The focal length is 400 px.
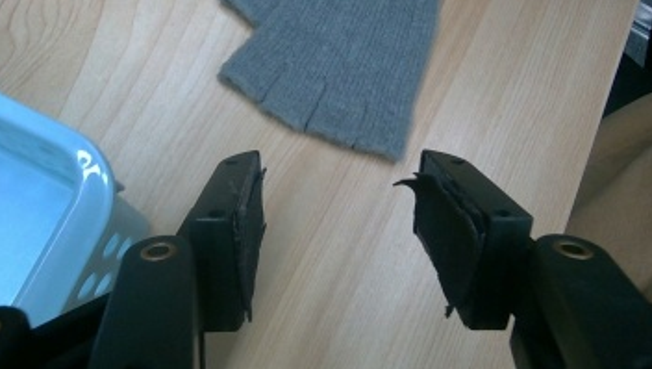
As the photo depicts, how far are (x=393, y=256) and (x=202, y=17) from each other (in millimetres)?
150

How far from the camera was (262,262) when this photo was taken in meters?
0.176

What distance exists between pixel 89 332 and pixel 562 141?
22.6 centimetres

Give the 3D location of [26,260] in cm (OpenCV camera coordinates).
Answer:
(-12.4, 3.1, 16.1)

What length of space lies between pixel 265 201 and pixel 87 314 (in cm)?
11.6

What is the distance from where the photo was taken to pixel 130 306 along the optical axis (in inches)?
2.38

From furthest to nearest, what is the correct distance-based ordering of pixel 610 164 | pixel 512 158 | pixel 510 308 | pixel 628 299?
pixel 610 164, pixel 512 158, pixel 510 308, pixel 628 299

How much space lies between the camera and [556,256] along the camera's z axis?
0.239 ft

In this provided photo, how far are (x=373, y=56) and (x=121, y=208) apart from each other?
0.139 metres

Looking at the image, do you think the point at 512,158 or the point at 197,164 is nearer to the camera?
the point at 197,164

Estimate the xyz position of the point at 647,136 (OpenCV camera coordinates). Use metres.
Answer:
(0.207, -0.031, 0.264)

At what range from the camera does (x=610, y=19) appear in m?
0.239

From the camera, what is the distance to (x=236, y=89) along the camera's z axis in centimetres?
19.4

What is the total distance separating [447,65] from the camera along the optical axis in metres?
0.215

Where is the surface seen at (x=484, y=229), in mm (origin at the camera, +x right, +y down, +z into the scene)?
(31, 9, 80)

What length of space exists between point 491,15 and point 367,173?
0.392 ft

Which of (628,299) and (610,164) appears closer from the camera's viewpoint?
(628,299)

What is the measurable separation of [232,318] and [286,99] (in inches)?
5.13

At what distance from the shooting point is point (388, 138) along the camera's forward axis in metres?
0.196

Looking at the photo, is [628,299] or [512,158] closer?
[628,299]

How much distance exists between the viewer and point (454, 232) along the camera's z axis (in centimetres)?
9.0

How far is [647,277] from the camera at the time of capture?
205 mm

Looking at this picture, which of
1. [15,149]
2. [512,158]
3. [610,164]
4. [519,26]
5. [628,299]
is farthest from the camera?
[610,164]
